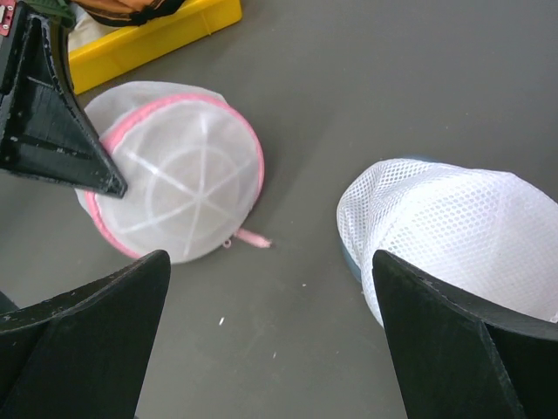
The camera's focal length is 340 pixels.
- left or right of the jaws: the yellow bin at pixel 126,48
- left
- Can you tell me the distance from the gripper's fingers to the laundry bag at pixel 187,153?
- 164 millimeters
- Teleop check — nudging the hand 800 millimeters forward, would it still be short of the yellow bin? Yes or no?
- no
